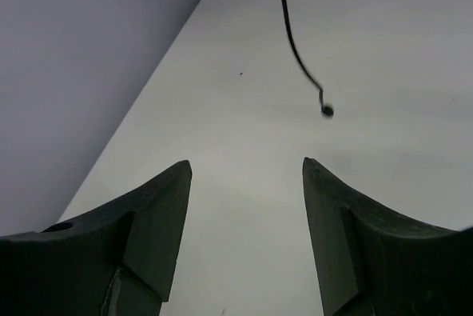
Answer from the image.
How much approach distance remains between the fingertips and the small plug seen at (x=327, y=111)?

5.3 inches

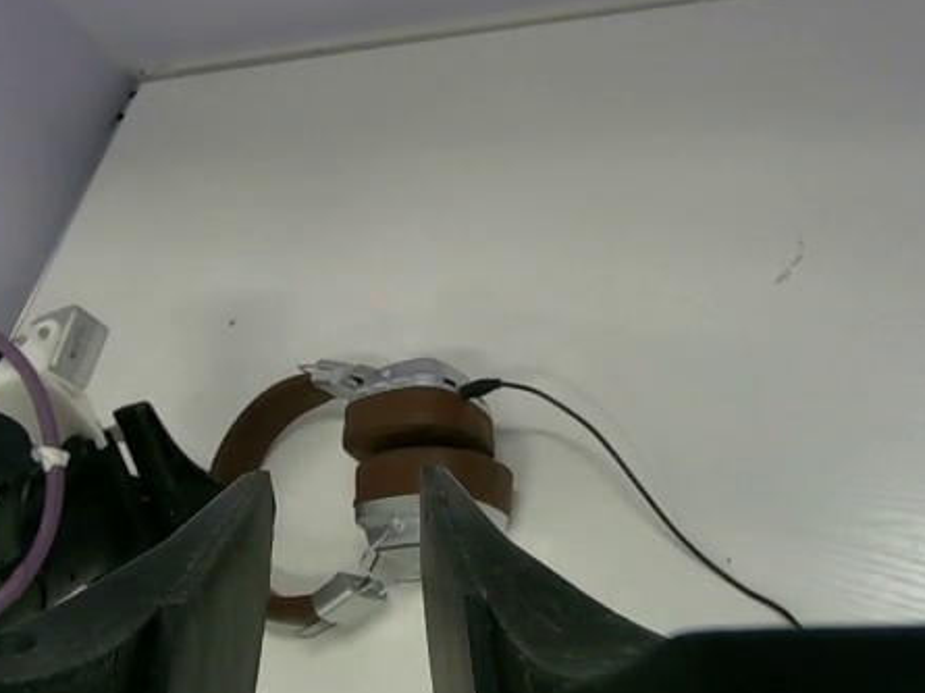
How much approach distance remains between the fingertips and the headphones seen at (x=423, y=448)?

6.0 inches

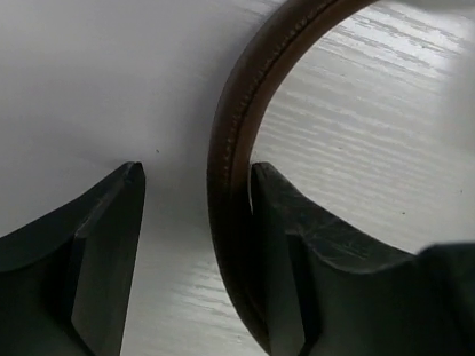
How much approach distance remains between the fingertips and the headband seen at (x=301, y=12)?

0.8 inches

